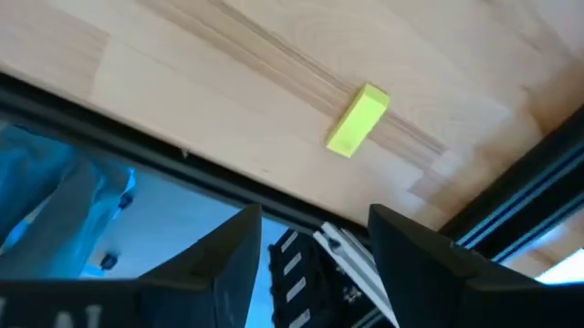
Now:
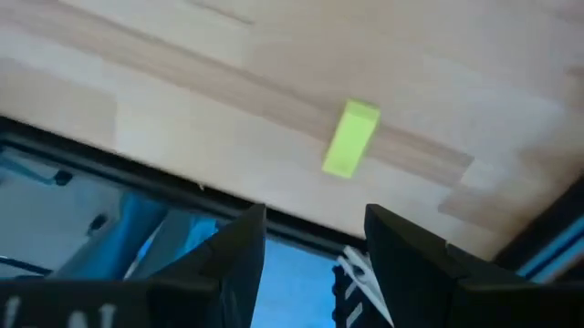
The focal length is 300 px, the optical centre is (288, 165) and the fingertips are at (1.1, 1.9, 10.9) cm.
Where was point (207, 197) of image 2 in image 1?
[191, 165]
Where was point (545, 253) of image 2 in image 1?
[479, 226]
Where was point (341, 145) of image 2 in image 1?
[350, 124]
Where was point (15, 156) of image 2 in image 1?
out of view
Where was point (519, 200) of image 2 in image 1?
[466, 186]
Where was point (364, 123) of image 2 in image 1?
[377, 106]
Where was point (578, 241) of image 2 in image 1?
[502, 217]
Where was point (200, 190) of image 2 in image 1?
[182, 156]
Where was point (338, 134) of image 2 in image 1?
[351, 113]
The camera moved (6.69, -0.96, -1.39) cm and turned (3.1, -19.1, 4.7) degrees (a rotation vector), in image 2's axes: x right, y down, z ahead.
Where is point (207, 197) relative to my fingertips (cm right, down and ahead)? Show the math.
Same point in image 1: (191, 165)
Lens distortion: small
Corrected for the turn = (191, 165) rotated by (-3.1, 19.1, -4.7) degrees = (295, 185)
Parallax in x = 295 - 207 = 88 px
Pixels from centre = 295 - 288 = 7 px
Depth = (focal length * move right - pixels from centre * move ahead) / parallax = (300 * 6.69 - 7 * (-1.39)) / 88 = (2007 - (-9.73)) / 88 = 2016.73 / 88 = 22.9 cm
Right of the camera = (x - centre x) * depth / focal length = (207 - 288) * 22.9 / 300 = -6.2 cm
Down from the camera = (y - centre y) * depth / focal length = (197 - 165) * 22.9 / 300 = 2.4 cm
Offset = (right, down, depth) - fingertips = (-6.2, 2.4, 22.9) - (1.1, 1.9, 10.9) = (-7.3, 0.5, 12.0) cm
Between the fingers? no
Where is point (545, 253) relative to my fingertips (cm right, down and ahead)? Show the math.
Same point in image 1: (479, 226)
Lens distortion: small
Corrected for the turn = (479, 226) rotated by (-3.1, 19.1, -4.7) degrees = (679, 242)
Parallax in x = 679 - 545 = 134 px
Pixels from centre = 679 - 288 = 391 px
Depth = (focal length * move right - pixels from centre * move ahead) / parallax = (300 * 6.69 - 391 * (-1.39)) / 134 = (2007 - (-543.49)) / 134 = 2550.49 / 134 = 19.0 cm
Right of the camera ≈ 16.5 cm
Down from the camera ≈ 5.7 cm
Offset = (right, down, depth) - fingertips = (16.5, 5.7, 19.0) - (1.1, 1.9, 10.9) = (15.4, 3.8, 8.1) cm
Between the fingers? no
